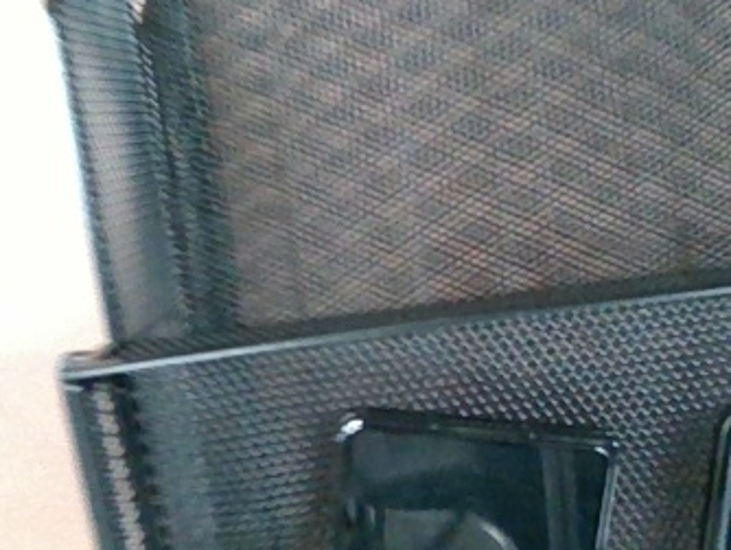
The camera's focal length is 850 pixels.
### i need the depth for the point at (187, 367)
214 mm or so.

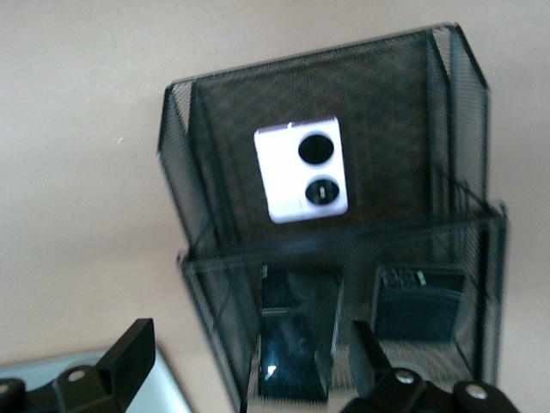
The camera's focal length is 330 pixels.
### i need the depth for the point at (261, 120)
366 mm or so.

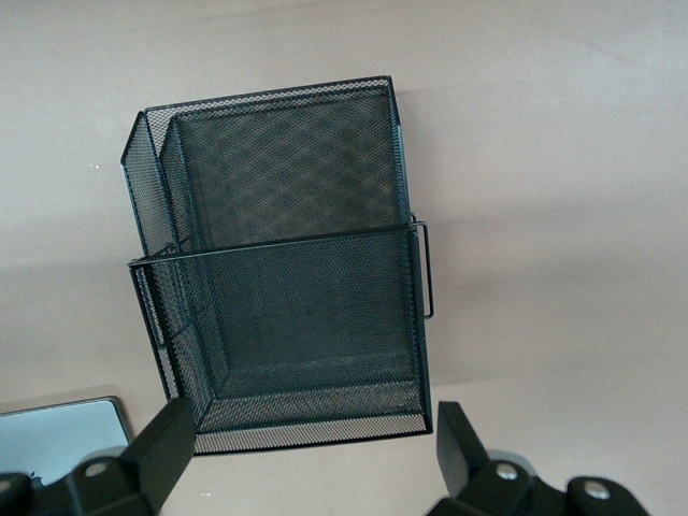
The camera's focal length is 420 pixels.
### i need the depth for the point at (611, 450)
574 mm or so.

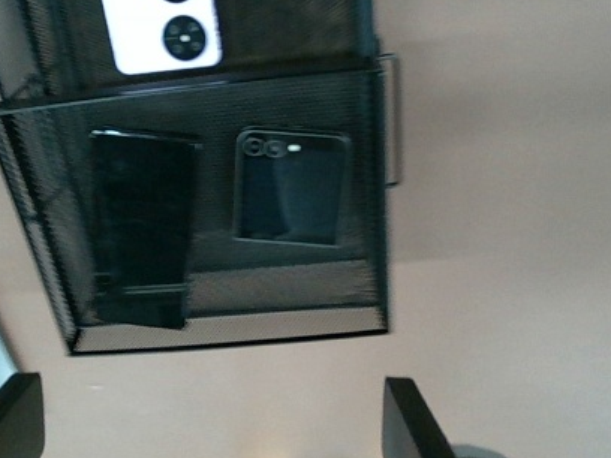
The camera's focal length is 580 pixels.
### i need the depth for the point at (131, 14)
376 mm or so.

